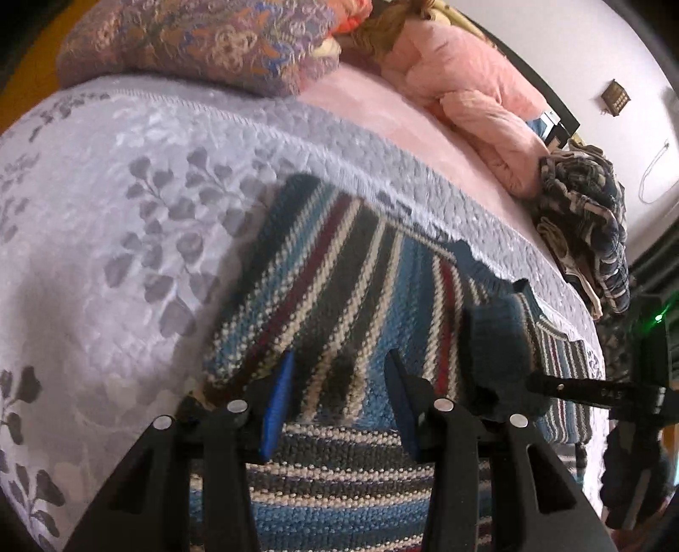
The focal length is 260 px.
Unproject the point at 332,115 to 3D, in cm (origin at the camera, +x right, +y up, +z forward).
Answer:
(-0.8, 26.2, 33.2)

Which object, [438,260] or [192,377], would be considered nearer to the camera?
[192,377]

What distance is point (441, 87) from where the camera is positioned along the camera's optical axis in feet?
1.82

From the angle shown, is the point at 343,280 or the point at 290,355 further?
the point at 343,280

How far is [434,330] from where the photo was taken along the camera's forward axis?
0.574 feet

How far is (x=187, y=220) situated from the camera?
0.530 feet

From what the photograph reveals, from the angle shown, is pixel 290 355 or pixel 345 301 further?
pixel 345 301

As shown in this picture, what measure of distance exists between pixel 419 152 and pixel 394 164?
0.412 feet

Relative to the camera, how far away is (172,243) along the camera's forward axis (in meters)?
0.15

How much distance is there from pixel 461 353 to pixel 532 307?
207 millimetres

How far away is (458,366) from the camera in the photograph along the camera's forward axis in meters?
0.17

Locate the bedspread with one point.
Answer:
(106, 212)

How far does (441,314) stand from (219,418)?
0.17 metres

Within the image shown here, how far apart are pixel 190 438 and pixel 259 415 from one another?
0.081ft

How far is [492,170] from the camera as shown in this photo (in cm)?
56.0

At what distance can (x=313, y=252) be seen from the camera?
0.16 m

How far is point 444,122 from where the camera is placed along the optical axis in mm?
626

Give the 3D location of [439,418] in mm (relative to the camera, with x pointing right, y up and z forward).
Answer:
(32, -41, 71)
